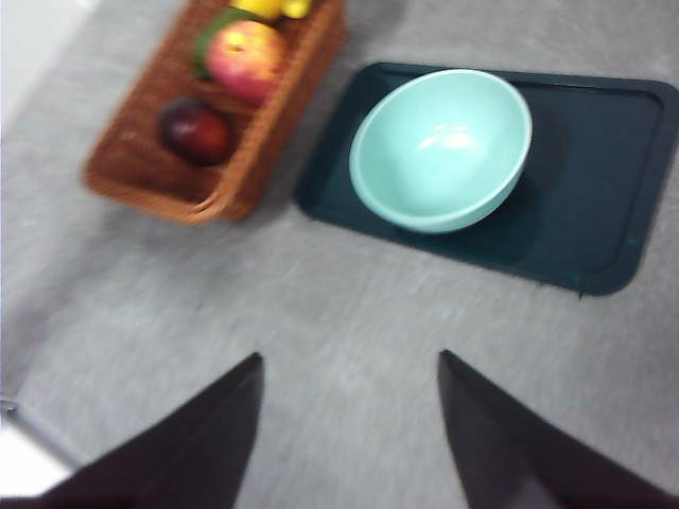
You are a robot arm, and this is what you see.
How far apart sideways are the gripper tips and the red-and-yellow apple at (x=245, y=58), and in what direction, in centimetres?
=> 9.1cm left
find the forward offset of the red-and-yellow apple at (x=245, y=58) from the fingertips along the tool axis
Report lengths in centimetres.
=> 35.5cm
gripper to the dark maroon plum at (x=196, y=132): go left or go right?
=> left
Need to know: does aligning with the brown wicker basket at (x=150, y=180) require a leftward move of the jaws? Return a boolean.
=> true
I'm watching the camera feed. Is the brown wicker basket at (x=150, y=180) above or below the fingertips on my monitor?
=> above
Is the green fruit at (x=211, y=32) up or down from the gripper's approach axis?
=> up
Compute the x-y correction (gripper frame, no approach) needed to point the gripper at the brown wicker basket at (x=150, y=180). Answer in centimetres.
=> 20.6cm left and 3.8cm down
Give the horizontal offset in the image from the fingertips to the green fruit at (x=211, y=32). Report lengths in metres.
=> 0.132m left
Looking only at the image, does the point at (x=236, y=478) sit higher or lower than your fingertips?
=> lower
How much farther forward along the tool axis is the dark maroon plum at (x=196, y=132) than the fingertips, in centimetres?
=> 33.7cm
